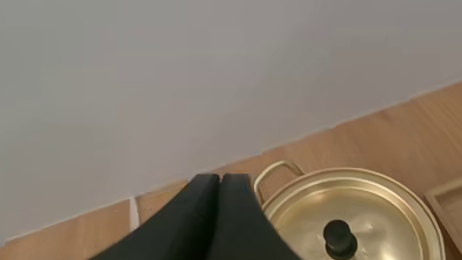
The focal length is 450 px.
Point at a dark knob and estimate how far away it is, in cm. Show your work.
Pixel: (339, 239)
Edges: (340, 220), (340, 259)
Size in the image = 259 − 220 = 39 px
Physical size ≈ 3.3 cm
Distance = focal length × physical size / size in the image = 450 × 3.3 / 39 = 38.1 cm
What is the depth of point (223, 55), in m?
0.471
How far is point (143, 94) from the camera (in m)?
0.476
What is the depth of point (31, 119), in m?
0.457
